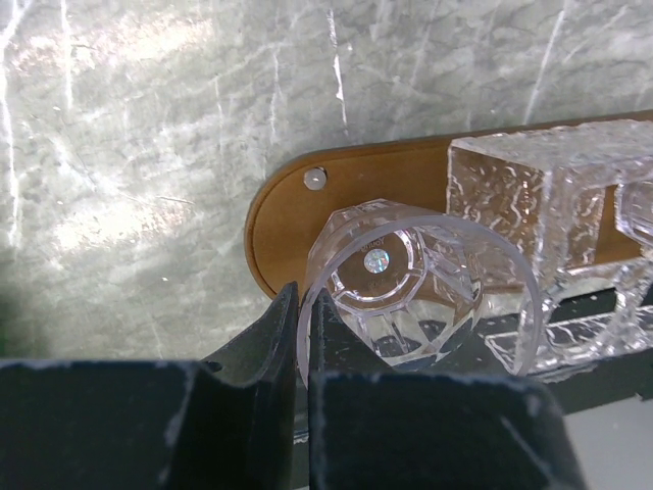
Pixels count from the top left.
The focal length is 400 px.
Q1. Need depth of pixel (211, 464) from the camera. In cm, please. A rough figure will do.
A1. 4 centimeters

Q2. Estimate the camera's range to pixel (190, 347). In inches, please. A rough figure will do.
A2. 10 inches

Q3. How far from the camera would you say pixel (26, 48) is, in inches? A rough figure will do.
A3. 8 inches

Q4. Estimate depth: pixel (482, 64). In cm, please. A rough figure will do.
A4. 23 centimeters

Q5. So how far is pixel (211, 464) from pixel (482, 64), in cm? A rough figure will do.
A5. 25 centimeters

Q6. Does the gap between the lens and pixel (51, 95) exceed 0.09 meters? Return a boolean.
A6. true

